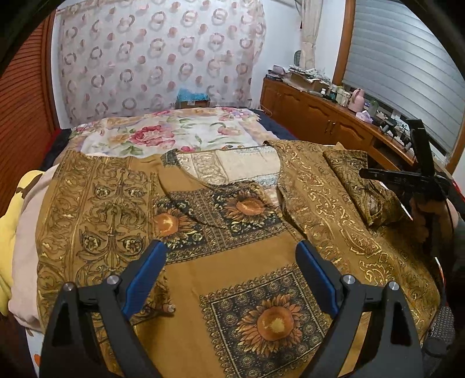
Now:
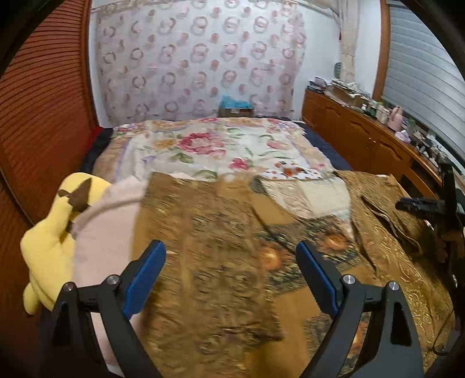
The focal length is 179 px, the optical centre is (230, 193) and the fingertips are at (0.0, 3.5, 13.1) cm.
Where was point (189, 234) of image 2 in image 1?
[89, 201]
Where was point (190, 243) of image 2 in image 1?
[88, 208]
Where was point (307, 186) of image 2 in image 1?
[227, 155]
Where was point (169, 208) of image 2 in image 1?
[76, 179]
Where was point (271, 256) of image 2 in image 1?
[168, 222]
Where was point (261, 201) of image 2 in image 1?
[170, 171]
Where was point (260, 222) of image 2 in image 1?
[163, 189]
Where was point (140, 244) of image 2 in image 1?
[46, 210]
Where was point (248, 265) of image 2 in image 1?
[139, 230]
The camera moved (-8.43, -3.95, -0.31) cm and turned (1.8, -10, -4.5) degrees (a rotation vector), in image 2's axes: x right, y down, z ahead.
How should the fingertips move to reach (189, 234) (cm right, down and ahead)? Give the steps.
Same point in image 1: (89, 201)
Lens distortion: too large to triangulate
Depth by eye ≈ 17.6 cm
Right of the camera ≈ -4.2 cm
Down from the camera ≈ 4.3 cm
From the fingertips = (right, down, depth) - fingertips = (-4.2, 4.3, 17.6) - (0.0, 3.5, 13.1) = (-4.2, 0.8, 4.5) cm
If I closed now, would that point be between the fingertips? no
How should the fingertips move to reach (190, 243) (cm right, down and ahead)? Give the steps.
Same point in image 1: (88, 208)
Lens distortion: too large to triangulate
Depth by eye ≈ 17.0 cm
Right of the camera ≈ -3.9 cm
Down from the camera ≈ 5.0 cm
From the fingertips = (right, down, depth) - fingertips = (-3.9, 5.0, 17.0) - (0.0, 3.5, 13.1) = (-3.9, 1.5, 3.9) cm
If I closed now, would that point be between the fingertips? no
